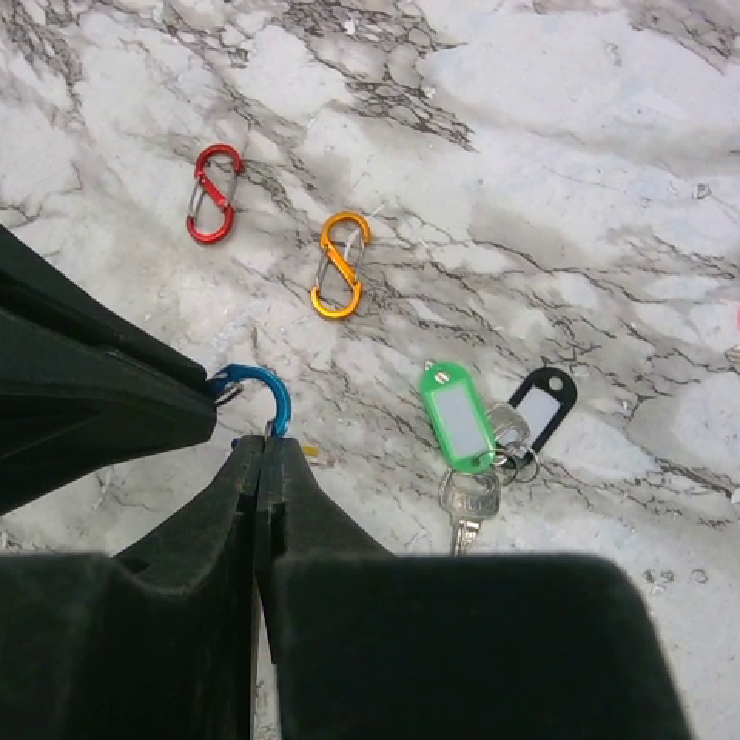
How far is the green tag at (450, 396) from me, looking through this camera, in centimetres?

approximately 25.9 cm

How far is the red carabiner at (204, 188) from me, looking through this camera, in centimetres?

approximately 29.5 cm

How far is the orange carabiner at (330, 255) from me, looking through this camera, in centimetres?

approximately 27.6 cm

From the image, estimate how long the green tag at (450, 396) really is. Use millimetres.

approximately 49 mm

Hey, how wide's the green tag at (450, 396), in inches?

approximately 0.9 in

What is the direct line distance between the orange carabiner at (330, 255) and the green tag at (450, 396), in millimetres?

approximately 83 mm

